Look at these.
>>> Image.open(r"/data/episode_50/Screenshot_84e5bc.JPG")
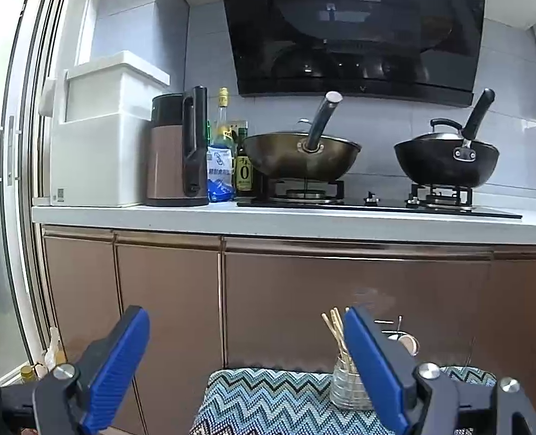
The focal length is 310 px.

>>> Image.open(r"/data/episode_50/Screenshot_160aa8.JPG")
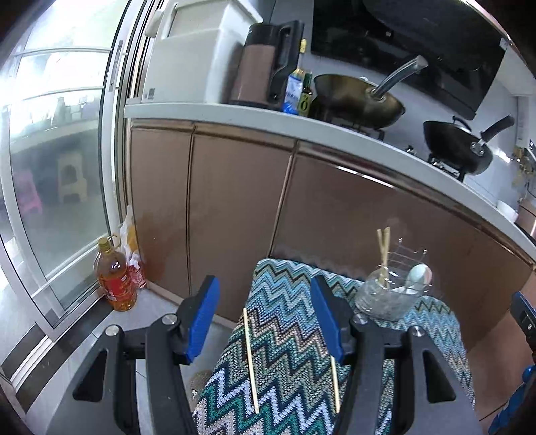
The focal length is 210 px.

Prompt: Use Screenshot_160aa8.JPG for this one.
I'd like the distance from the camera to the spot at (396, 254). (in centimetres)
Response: 44.0 cm.

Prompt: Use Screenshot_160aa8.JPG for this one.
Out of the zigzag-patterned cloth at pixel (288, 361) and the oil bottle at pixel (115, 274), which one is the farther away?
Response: The oil bottle.

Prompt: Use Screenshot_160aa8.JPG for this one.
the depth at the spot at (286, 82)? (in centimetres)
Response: 40.2 cm.

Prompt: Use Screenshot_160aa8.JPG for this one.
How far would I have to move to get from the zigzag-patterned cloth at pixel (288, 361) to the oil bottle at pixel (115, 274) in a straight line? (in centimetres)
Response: 70.0 cm.

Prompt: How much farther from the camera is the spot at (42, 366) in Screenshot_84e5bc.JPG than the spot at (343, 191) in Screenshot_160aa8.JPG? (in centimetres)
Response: 29.4 cm.

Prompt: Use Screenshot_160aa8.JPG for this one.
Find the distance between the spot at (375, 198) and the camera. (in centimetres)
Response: 40.3 cm.

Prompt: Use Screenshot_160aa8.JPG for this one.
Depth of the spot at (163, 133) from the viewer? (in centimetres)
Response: 48.0 cm.

